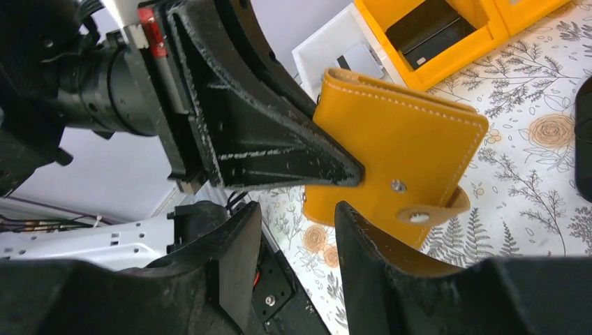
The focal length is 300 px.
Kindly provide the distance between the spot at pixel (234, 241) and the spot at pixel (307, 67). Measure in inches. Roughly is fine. roughly 17 inches
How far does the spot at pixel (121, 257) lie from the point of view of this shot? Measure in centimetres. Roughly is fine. roughly 35 centimetres
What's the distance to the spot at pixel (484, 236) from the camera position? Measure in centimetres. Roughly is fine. roughly 31 centimetres
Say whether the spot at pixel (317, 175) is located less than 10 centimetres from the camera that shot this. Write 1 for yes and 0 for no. 0
